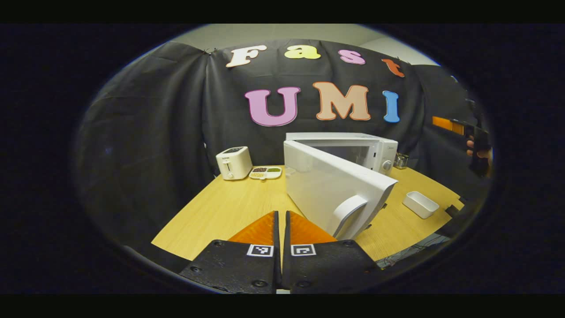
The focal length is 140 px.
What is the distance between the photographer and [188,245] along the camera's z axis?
0.243 meters

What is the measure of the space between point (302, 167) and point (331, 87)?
631mm

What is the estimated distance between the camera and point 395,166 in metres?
0.651

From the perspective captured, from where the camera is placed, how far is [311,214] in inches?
11.98

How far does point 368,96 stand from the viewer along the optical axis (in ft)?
2.129

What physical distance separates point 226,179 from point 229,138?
0.302 m

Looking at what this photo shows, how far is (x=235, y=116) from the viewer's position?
2.450 ft

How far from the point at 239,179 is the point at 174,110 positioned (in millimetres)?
545

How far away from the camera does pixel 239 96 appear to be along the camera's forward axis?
0.700 m

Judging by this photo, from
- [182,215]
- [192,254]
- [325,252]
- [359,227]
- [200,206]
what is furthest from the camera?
[200,206]

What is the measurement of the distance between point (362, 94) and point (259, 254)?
920 millimetres

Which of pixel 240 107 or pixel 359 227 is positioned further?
pixel 240 107

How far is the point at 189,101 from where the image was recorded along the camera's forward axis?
1.932 feet

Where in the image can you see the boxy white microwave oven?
(353,152)

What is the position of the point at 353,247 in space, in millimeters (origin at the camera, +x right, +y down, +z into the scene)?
(46, 62, 66)

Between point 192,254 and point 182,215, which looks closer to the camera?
point 192,254

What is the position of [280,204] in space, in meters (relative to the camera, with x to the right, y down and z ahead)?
(-0.007, 0.163, 0.455)

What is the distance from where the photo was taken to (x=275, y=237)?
92 millimetres
